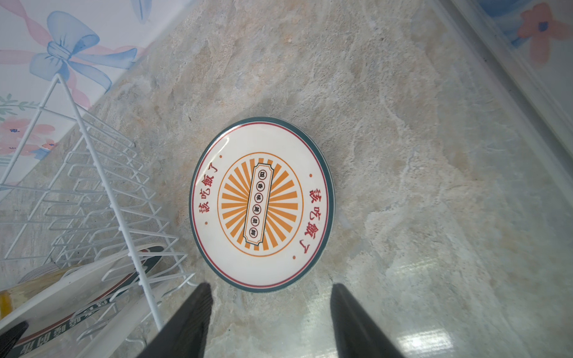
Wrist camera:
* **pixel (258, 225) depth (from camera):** 23.6 centimeters
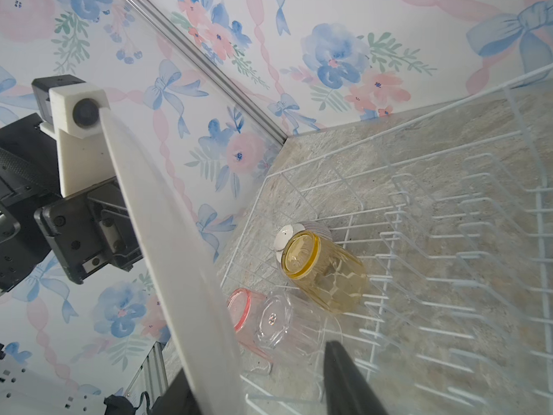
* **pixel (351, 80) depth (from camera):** 57.9 centimeters
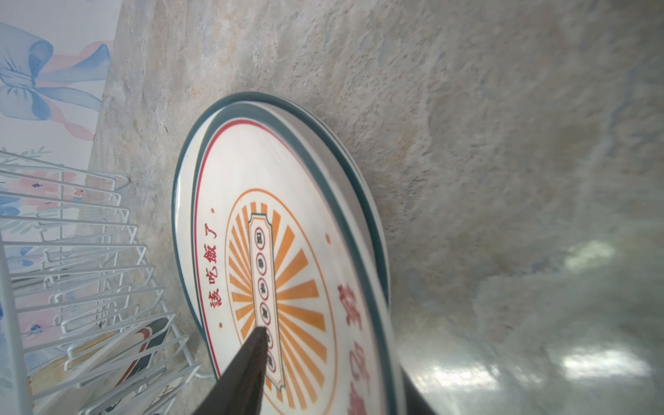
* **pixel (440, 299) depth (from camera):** 10.2 centimeters
